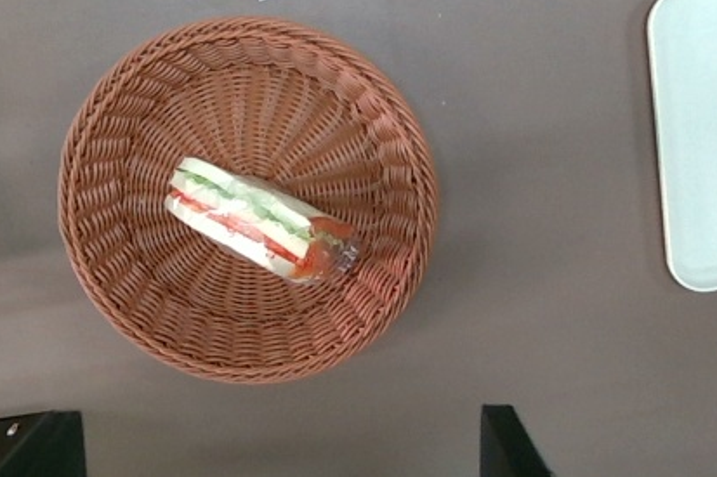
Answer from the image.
lateral delta fingertips to the sandwich
Answer in millimetres. Format: JSON Use signs: + is right.
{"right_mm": -36}
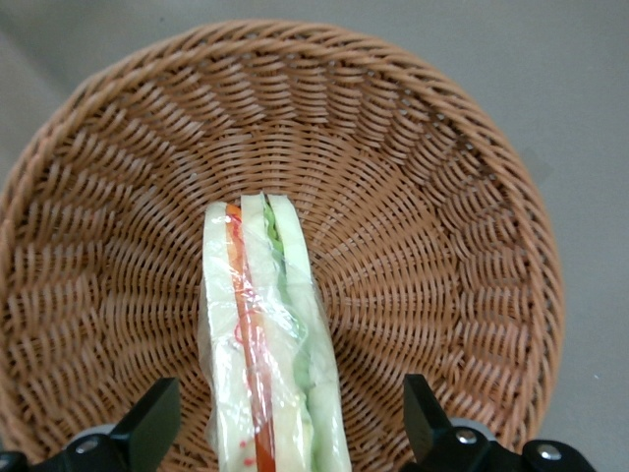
lateral delta fingertips to the basket at (442, 196)
Answer in millimetres. Format: JSON Use signs: + is right.
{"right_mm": 87}
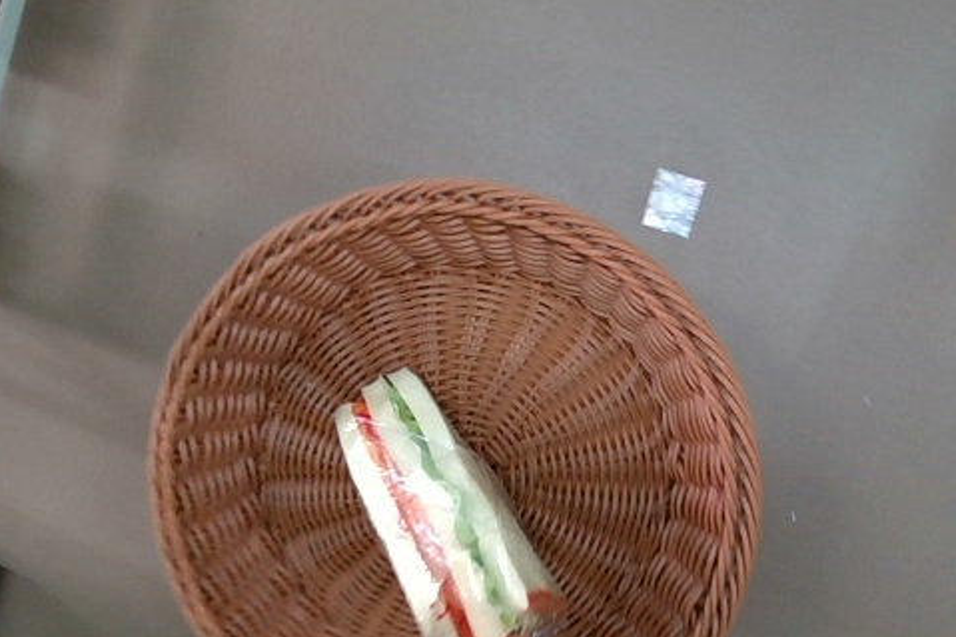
lateral delta fingertips to the round reddish-brown basket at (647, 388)
Answer in millimetres. Format: JSON Positive means right.
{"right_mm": 74}
